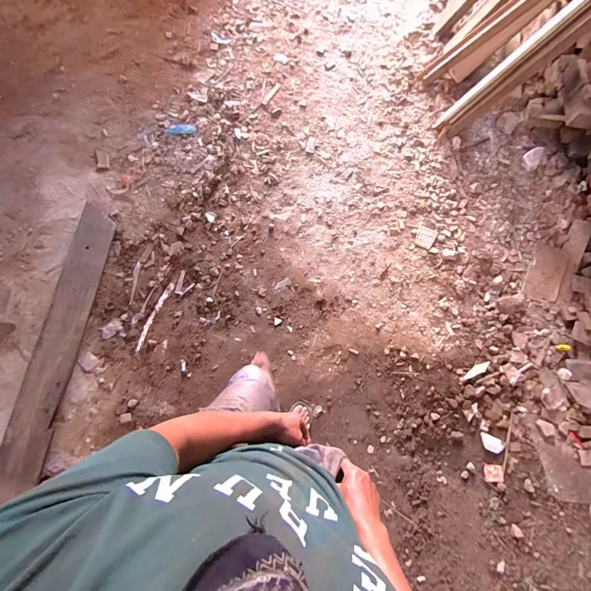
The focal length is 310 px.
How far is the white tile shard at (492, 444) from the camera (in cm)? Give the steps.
Edge pixels: (480, 435), (505, 447)
True size: about 12.8 cm
Size in pixels = sqrt((505 - 480)^2 + (447 - 435)^2) = 28 px
Distance = focal length * true size / size in pixels = 310 * 12.8 / 28 = 141.7 cm
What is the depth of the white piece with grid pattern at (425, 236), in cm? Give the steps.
Edge pixels: (429, 227), (421, 248)
True size: about 11.2 cm
Size in pixels = sqrt((429 - 421)^2 + (248 - 227)^2) = 22 px
Distance = focal length * true size / size in pixels = 310 * 11.2 / 22 = 157.8 cm
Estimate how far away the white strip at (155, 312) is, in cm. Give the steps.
Edge pixels: (172, 282), (134, 351)
True size: about 38.4 cm
Size in pixels = sqrt((172 - 134)^2 + (351 - 282)^2) = 79 px
Distance = focal length * true size / size in pixels = 310 * 38.4 / 79 = 150.7 cm
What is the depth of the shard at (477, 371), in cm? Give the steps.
Edge pixels: (460, 379), (490, 363)
True size: about 15.9 cm
Size in pixels = sqrt((490 - 460)^2 + (379 - 363)^2) = 34 px
Distance = focal length * true size / size in pixels = 310 * 15.9 / 34 = 145.0 cm
